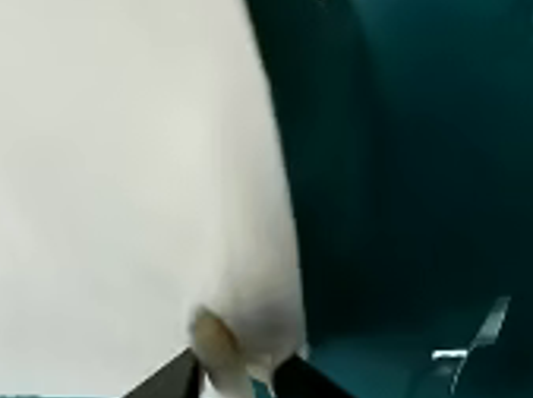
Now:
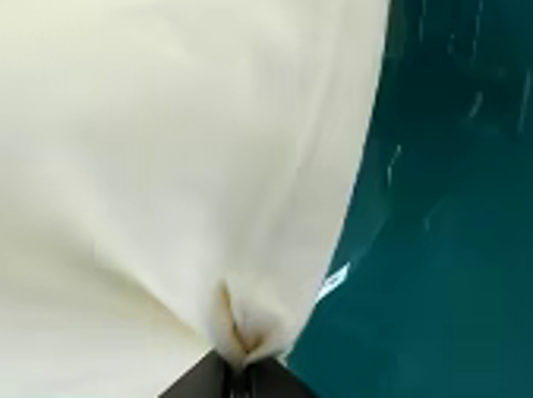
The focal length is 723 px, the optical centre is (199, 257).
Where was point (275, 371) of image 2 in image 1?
on the gripper
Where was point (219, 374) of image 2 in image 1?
on the gripper
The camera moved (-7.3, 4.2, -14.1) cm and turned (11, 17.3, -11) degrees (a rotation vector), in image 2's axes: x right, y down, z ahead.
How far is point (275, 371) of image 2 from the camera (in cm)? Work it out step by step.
Same point in image 1: it moves with the camera, so can't triangulate
Depth ~ 15.0 cm
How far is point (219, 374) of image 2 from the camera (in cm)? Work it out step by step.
Same point in image 1: it moves with the camera, so can't triangulate
Depth ~ 14.7 cm
